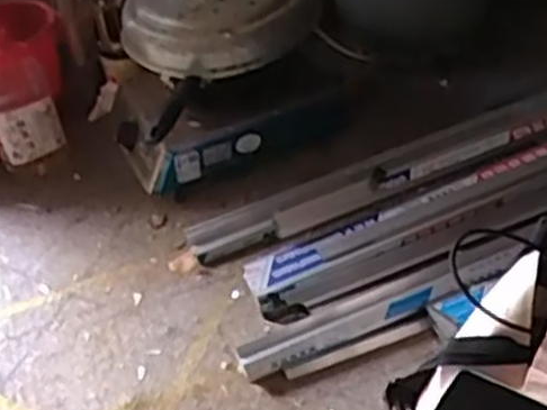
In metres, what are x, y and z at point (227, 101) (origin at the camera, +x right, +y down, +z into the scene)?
(-0.074, -0.169, 1.449)

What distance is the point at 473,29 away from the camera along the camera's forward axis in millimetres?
1701

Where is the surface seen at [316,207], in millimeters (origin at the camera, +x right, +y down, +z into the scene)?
(65, 3, 1313)

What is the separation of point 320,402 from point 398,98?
0.753 meters

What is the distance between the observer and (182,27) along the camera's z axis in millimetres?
1387

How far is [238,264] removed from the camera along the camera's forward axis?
1.318 m

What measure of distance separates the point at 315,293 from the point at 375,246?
4.51 inches

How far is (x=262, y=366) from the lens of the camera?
3.688 feet

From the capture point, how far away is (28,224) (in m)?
1.504

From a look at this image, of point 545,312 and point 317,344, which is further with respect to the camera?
point 317,344

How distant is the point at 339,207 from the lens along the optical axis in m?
1.315

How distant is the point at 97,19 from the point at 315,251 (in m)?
0.691

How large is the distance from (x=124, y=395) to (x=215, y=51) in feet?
1.817

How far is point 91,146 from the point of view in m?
1.662

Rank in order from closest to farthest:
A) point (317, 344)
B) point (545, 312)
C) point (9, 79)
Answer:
1. point (545, 312)
2. point (317, 344)
3. point (9, 79)

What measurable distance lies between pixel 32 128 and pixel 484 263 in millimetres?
826

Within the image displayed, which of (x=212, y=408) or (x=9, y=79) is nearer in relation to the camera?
(x=212, y=408)

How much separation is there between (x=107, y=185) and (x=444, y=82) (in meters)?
0.664

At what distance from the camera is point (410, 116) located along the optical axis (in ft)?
5.379

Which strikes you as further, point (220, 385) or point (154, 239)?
point (154, 239)

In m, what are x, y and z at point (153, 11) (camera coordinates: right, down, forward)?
(-0.193, -0.313, 1.444)

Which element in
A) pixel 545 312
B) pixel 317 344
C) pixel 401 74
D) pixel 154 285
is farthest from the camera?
pixel 401 74

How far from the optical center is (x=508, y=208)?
1285 mm
